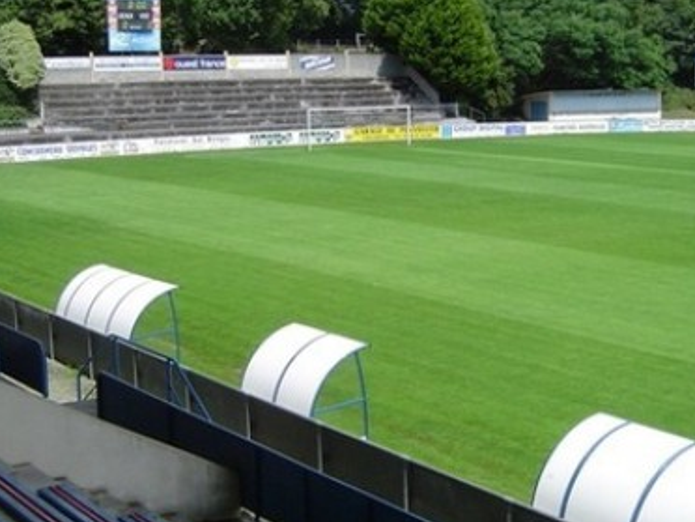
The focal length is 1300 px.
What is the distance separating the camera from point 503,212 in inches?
1550

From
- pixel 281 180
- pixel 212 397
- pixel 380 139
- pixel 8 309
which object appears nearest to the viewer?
pixel 212 397

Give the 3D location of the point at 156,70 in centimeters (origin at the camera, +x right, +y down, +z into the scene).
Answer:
(-1120, -1114, 7672)

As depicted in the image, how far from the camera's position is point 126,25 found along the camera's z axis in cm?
7304

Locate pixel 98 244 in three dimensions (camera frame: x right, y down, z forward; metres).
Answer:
(-6.52, -0.44, 34.16)

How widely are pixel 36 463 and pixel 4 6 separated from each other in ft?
222

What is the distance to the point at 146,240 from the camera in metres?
34.8

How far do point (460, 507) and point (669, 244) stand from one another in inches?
860

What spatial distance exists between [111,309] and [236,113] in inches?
2210

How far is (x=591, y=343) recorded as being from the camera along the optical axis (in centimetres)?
2271

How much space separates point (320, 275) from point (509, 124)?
4566 centimetres

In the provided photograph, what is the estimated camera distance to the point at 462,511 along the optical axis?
12738 millimetres

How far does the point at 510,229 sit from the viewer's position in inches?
1412

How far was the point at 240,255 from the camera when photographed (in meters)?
32.2

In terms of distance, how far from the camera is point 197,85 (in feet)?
255

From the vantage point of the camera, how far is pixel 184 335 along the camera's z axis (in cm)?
2381

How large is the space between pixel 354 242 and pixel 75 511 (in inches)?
876

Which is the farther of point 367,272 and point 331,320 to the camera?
point 367,272

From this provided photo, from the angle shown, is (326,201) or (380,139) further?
(380,139)

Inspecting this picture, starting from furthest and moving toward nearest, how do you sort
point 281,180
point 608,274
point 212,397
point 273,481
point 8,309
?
point 281,180
point 608,274
point 8,309
point 212,397
point 273,481

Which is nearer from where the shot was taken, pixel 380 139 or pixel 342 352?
pixel 342 352

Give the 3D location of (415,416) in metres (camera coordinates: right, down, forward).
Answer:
(0.99, 2.25, 18.85)

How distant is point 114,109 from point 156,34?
15.9 ft
